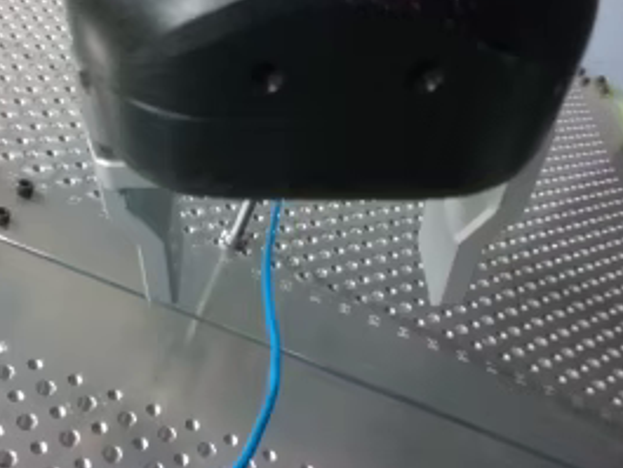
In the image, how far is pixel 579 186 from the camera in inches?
28.59

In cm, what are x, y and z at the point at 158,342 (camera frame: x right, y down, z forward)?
(-8.0, 5.7, 36.9)

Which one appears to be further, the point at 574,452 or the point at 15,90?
the point at 15,90

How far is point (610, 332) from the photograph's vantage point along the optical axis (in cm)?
54.6

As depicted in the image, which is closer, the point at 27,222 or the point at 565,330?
the point at 27,222

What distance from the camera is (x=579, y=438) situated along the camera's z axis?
443 millimetres

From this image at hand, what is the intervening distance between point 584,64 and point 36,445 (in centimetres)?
101.3

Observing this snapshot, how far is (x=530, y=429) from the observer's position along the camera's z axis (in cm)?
43.2

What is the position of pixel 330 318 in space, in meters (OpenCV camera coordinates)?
(0.011, 0.052, 0.437)

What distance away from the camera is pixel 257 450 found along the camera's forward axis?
13.50 inches

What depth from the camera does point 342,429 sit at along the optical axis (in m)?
0.375

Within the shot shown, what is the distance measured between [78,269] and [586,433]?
0.317 metres

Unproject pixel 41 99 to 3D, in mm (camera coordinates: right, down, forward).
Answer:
(-189, -94, 489)

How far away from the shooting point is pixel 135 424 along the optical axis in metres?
0.327

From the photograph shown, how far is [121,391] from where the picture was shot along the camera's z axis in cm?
33.7

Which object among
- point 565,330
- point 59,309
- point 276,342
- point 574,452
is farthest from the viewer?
point 565,330

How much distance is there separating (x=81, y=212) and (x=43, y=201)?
23 millimetres

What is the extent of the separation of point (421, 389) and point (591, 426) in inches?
4.59

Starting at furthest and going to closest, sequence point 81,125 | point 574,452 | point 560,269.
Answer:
point 560,269, point 81,125, point 574,452

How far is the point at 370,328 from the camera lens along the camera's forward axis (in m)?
0.444

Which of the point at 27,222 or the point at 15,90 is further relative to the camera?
the point at 15,90

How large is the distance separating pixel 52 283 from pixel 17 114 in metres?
0.157

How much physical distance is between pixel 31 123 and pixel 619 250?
0.500m
